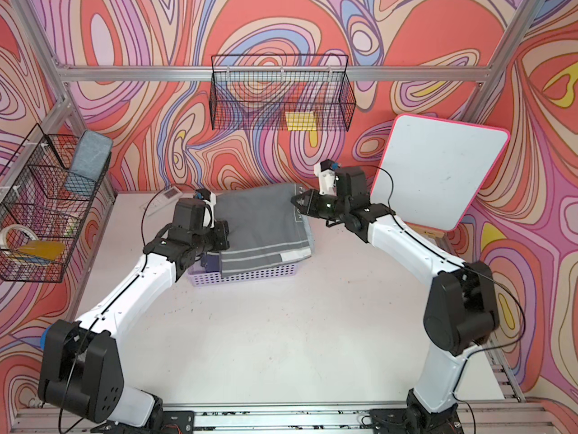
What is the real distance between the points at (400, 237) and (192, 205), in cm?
39.5
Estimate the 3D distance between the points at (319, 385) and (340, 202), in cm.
45.7
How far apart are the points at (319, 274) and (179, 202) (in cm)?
52.8
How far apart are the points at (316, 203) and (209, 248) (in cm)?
28.0
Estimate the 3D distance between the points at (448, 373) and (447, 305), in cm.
16.5
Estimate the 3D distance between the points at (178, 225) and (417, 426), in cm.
62.8
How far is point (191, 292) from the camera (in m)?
0.97
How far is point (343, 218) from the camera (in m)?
0.71
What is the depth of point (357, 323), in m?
0.91
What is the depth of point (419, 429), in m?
0.67
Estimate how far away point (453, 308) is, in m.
0.49
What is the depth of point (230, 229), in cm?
86.8
